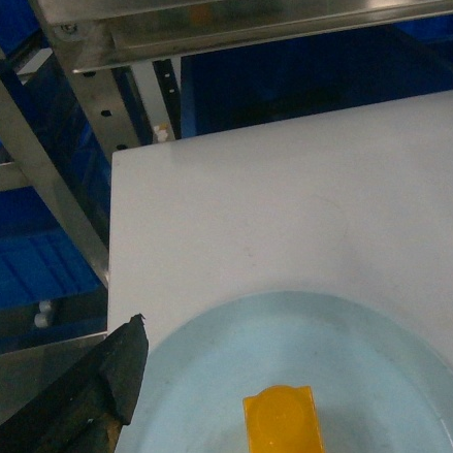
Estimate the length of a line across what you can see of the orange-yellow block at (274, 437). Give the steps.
Actual size ≈ 2.8 cm
Edges: (248, 442), (320, 431)
Size in pixels = √((320 − 248)² + (442 − 431)²) = 73 px
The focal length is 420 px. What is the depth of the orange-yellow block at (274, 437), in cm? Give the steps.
Distance = focal length × actual size ÷ size in pixels = 420 × 2.8 ÷ 73 = 16.1 cm
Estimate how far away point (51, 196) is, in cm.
50.5
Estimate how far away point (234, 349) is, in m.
0.231
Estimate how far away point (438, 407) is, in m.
0.202
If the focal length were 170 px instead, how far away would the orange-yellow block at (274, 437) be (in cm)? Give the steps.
Distance = focal length × actual size ÷ size in pixels = 170 × 2.8 ÷ 73 = 6.5 cm
